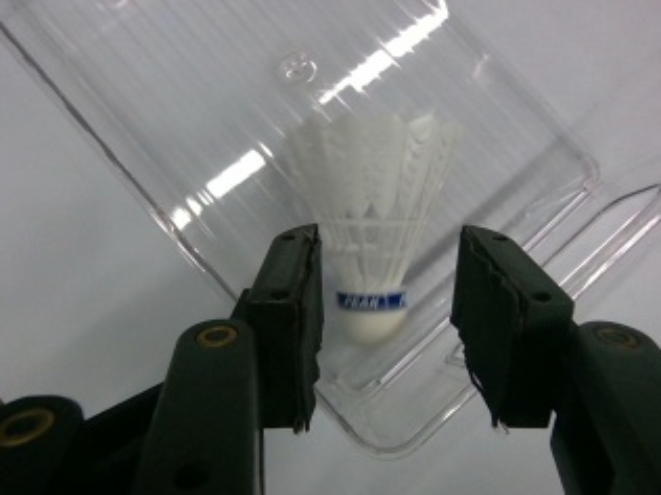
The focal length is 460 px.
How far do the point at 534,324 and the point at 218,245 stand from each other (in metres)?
0.14

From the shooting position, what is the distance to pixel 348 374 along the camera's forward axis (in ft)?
0.60

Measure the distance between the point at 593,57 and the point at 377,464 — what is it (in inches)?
8.17

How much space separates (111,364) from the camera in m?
0.18

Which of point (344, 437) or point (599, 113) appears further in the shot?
point (599, 113)

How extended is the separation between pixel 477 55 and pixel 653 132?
0.294ft

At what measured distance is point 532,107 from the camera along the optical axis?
8.02 inches

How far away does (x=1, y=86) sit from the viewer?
19.3 cm

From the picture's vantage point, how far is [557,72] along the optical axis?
0.680 ft

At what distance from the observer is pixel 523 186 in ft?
0.65

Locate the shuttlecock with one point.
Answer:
(379, 222)

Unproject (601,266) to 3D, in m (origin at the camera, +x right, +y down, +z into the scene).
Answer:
(0.119, 0.008, 0.194)

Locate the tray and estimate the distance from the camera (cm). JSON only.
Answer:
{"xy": [636, 124], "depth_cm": 20.5}

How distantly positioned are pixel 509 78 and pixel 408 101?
1.93 inches

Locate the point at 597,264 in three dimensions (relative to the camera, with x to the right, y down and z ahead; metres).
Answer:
(0.117, 0.007, 0.194)

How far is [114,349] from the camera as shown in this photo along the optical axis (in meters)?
0.18

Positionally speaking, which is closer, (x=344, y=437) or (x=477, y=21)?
(x=344, y=437)

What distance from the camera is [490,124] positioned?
0.661 ft
